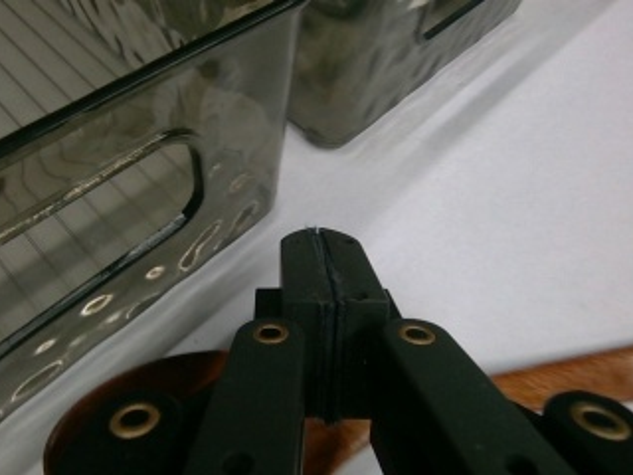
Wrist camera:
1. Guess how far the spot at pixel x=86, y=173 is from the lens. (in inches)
That's 2.7 in.
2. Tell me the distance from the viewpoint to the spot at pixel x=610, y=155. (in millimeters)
Close to 185 mm.
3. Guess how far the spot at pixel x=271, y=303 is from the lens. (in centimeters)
The depth is 8.6 cm.
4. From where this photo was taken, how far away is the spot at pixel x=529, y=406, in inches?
I'd say 4.1 in.
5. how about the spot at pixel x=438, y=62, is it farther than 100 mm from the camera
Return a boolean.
True
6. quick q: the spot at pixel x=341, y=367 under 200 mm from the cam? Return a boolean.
True
